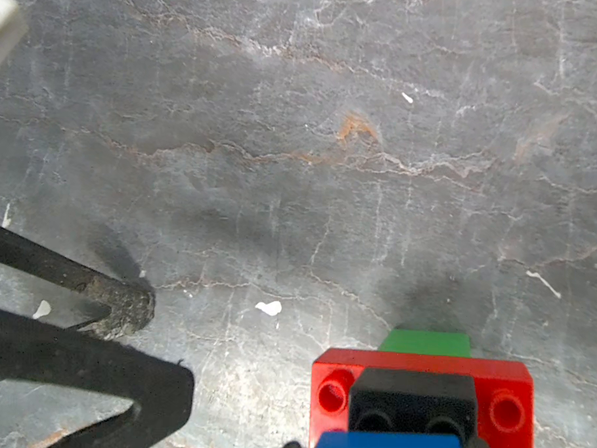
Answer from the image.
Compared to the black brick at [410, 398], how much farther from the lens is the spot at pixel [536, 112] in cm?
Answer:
5.9
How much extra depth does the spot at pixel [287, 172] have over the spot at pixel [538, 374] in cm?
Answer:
4.1
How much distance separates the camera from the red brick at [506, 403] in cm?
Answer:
11.7
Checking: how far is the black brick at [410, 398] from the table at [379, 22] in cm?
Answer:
14.9
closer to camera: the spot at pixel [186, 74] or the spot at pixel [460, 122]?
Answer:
spot at pixel [460, 122]
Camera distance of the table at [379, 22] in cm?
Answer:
19.0
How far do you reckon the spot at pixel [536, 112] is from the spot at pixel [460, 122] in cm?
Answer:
3.1
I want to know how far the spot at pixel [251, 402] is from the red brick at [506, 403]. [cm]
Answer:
11.8
